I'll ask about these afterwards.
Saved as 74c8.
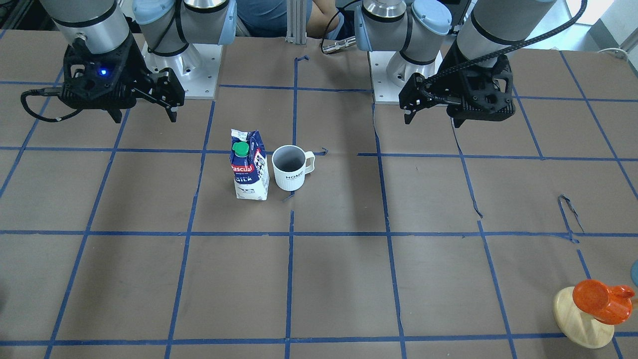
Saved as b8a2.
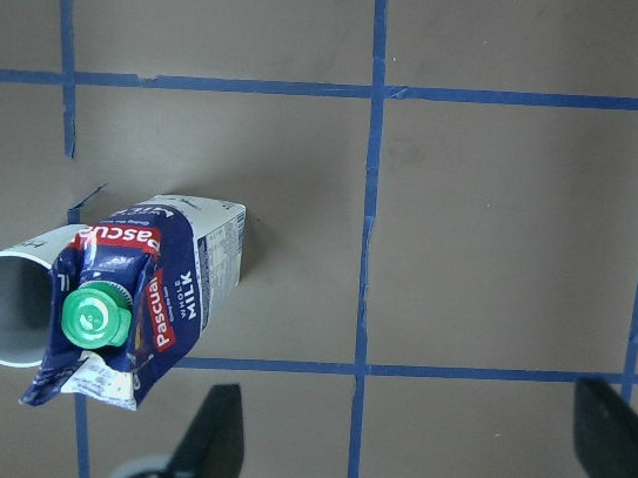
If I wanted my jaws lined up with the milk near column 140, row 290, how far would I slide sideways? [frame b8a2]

Left 12.4 centimetres.

